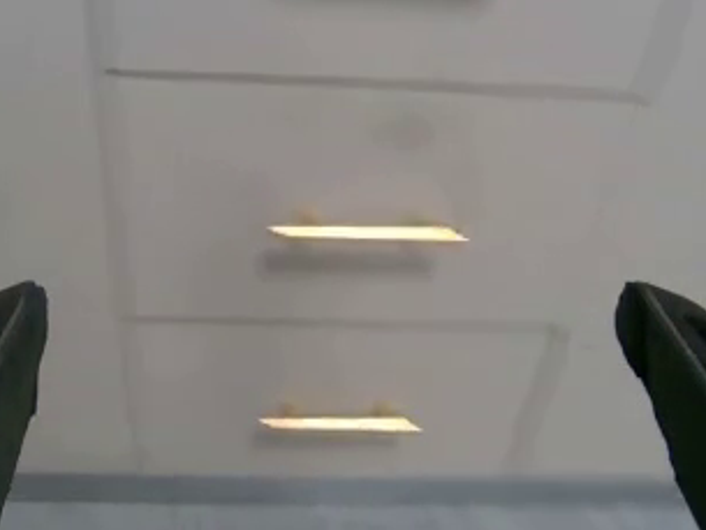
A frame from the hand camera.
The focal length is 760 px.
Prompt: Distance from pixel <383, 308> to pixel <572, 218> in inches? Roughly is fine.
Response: approximately 7 in

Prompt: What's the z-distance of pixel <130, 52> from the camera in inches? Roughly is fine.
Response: approximately 21 in

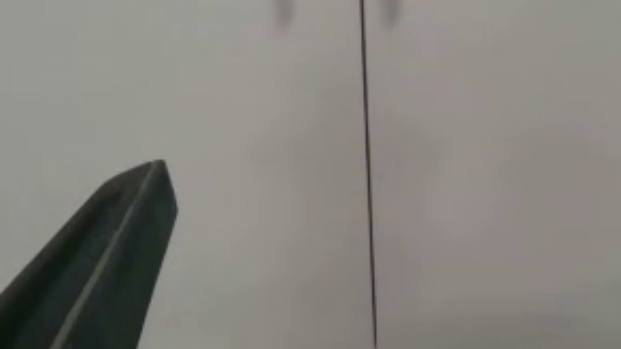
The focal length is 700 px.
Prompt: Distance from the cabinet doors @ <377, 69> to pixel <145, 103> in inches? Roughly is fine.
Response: approximately 8 in

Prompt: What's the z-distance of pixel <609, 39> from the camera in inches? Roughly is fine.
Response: approximately 20 in

